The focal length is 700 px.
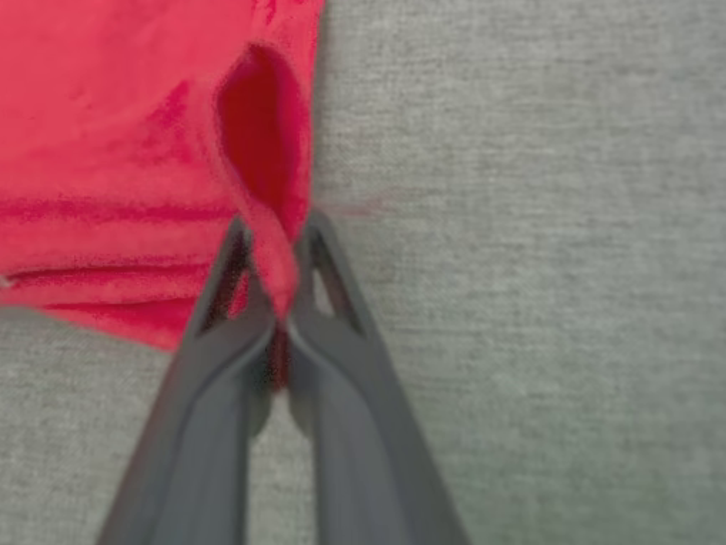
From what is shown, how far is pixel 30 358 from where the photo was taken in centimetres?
13.9

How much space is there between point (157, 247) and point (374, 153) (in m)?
0.049

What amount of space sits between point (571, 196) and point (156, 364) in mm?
88

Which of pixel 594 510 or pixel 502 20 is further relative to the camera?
pixel 502 20

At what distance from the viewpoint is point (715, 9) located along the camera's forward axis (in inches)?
5.97

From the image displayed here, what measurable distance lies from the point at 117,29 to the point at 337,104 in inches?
2.29

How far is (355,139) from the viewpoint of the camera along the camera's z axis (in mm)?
148

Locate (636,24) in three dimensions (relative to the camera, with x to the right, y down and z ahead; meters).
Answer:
(0.058, -0.053, 0.151)

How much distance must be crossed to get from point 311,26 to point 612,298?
3.32 inches

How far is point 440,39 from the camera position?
0.154 meters

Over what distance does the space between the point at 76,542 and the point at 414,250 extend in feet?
0.276

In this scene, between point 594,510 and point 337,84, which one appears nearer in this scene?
point 594,510

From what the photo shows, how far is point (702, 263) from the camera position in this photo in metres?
0.135

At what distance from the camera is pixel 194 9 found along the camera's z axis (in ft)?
0.515

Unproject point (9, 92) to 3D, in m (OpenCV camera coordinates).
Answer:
(-0.086, -0.043, 0.156)

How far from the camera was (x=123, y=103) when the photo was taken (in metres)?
0.151

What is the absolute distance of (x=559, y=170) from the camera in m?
0.142

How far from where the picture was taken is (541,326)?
0.440 feet

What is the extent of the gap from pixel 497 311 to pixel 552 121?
4.2 centimetres

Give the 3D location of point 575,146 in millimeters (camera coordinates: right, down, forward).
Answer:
(42, -26, 144)
